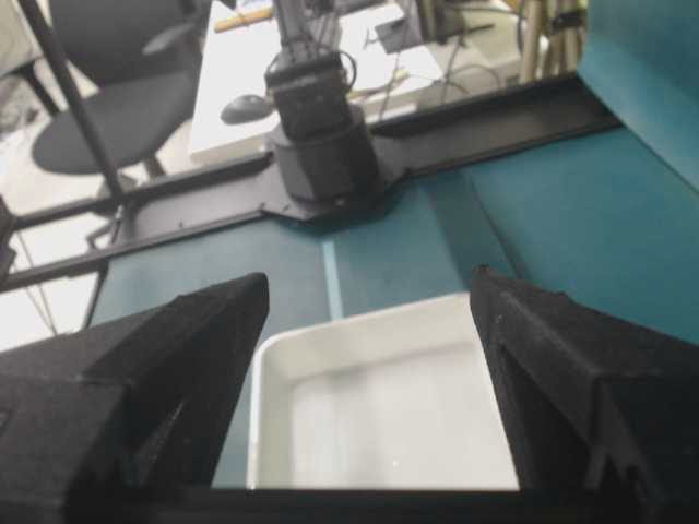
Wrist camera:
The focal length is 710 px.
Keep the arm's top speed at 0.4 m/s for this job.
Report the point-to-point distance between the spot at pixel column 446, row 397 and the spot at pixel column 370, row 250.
0.243m
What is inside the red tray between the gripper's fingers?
The tray is white, and the part in view looks empty.
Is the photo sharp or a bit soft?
The photo looks a bit soft and blurry.
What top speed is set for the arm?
The arm's top speed is set to 0.4 m/s.
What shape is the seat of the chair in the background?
The seat is rounded.
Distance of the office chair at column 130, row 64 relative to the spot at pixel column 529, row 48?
1.510m
